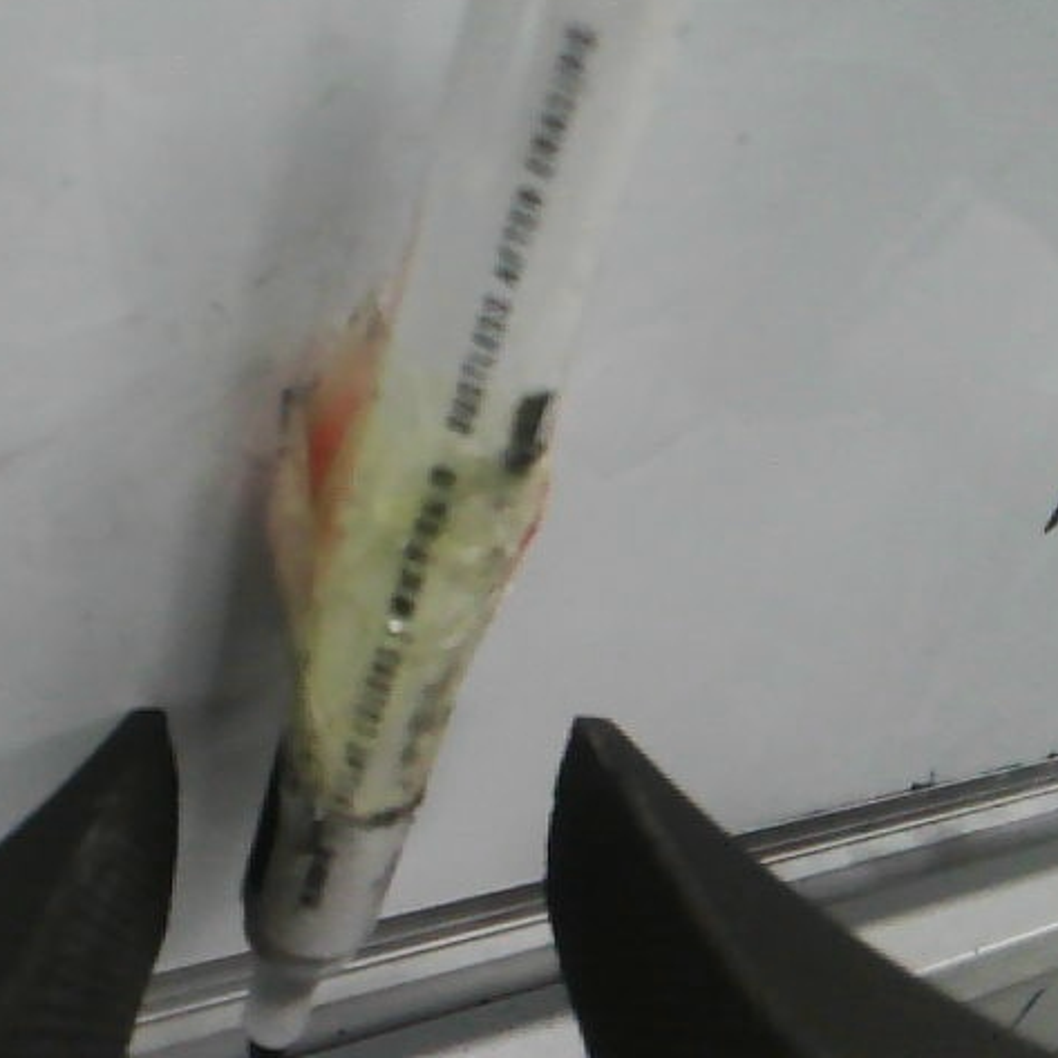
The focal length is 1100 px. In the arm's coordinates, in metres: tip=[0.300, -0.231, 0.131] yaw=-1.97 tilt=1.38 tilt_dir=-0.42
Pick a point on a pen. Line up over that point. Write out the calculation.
Pen: pixel (479, 432)
Going straight down, the gripper lands at: (297, 1053)
Offset right in the image: about -0.001 m
Offset up in the image: about -0.011 m (measured in the arm's xy plane; from this camera angle, the point appears above the landing spot)
Image right, in the arm's axes = (cos(yaw), sin(yaw)) = (cos(-1.97), sin(-1.97)) = (-0.389, -0.921)
Image up, in the arm's axes = (-sin(yaw), cos(yaw)) = (0.921, -0.389)
Move = offset right * image right + offset up * image up = -0.001 * (-0.389, -0.921) + (-0.011) * (0.921, -0.389) = (-0.010, 0.005) m
New position = tip + move = (0.300, -0.231) + (-0.010, 0.005) = (0.290, -0.226) m
Length of the move = sqrt((-0.010)^2 + 0.005^2) = 0.011 m
Lined up to begin with (within 0.02 m)? 0.011 < 0.02, so yes
